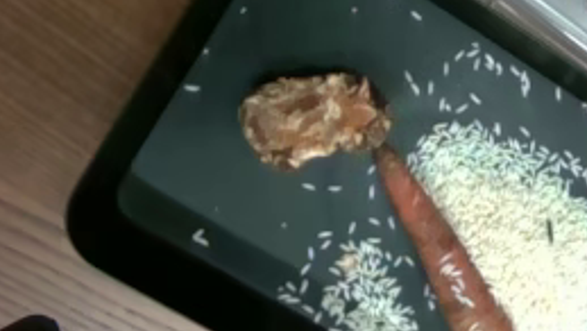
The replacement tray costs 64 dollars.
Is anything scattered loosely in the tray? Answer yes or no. Yes
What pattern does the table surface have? It has a brown, streaky wood-grain pattern.
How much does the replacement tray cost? 64 dollars
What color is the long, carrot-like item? Reddish orange
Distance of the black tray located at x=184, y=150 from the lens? ~0.366 m.
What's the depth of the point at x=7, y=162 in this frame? ~0.374 m.
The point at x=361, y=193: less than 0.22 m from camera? No.
